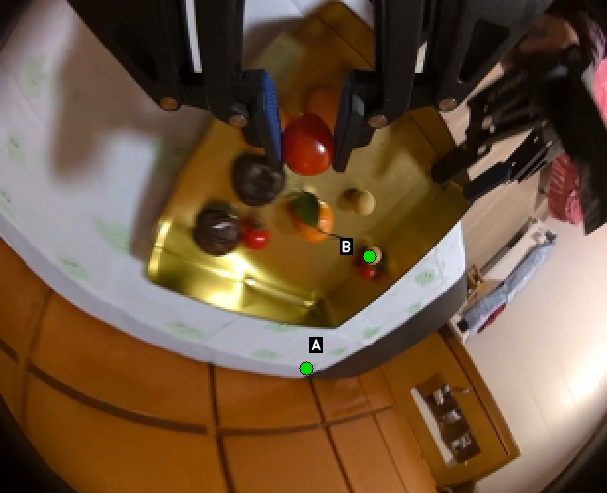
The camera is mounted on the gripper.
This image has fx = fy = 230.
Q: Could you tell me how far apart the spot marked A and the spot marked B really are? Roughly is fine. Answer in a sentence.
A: The distance separating the spot marked A and the spot marked B is roughly 42 centimetres.
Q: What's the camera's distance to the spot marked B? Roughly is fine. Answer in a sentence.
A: The spot marked B has a depth from the camera of 30 centimetres.
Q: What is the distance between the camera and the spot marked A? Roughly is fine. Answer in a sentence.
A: The picture puts the spot marked A at a depth of 54 centimetres.
